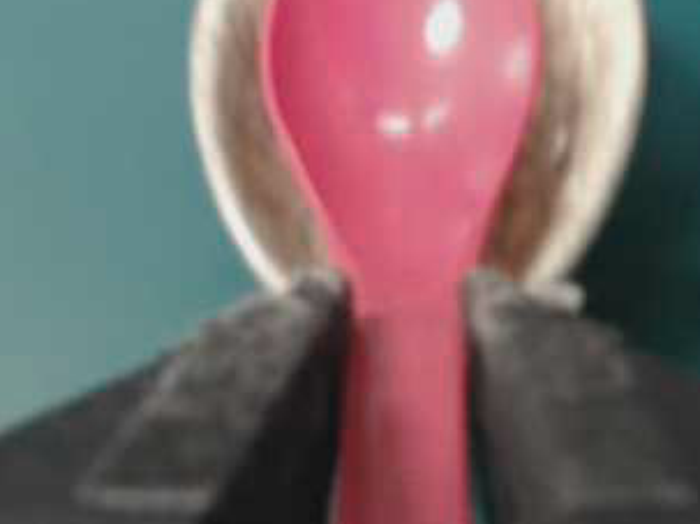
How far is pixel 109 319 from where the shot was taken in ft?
0.72

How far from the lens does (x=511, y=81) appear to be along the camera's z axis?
0.19 meters

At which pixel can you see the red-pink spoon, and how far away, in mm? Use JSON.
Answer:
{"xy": [396, 81], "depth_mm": 197}

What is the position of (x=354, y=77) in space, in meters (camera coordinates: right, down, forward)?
(0.001, -0.024, 0.197)

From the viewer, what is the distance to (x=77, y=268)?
0.23 metres

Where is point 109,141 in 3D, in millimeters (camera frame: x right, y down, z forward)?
(-38, -19, 238)

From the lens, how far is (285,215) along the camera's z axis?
202mm

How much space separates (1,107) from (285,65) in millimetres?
66

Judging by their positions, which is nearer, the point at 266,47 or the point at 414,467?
the point at 414,467

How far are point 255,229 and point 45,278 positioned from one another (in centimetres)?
4.6

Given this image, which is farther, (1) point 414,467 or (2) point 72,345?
(2) point 72,345

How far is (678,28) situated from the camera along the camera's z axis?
0.783 feet

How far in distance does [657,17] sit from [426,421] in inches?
4.23

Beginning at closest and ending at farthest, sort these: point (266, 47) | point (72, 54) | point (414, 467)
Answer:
point (414, 467) → point (266, 47) → point (72, 54)

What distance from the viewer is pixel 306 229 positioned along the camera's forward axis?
0.20 metres

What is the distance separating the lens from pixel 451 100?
0.19 meters

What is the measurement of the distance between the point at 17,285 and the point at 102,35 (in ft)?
0.16

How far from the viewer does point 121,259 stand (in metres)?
0.23
